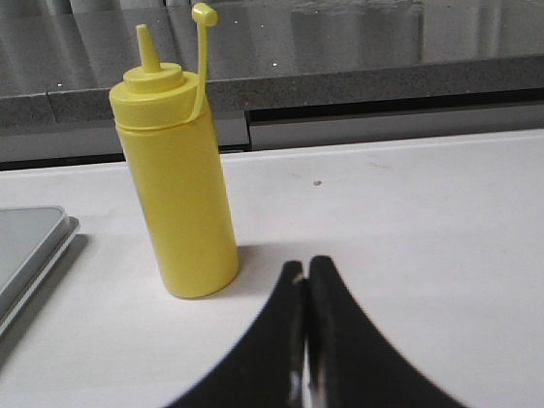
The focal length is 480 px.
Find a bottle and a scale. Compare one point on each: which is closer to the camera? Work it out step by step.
Bottle: pixel (177, 189), depth: about 32.5 cm
Scale: pixel (35, 243), depth: about 39.3 cm
Compare the depths: 32.5 < 39.3
Closer to the camera: bottle
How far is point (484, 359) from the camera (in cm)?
30.4
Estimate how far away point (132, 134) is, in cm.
30.7
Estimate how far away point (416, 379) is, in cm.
6.7
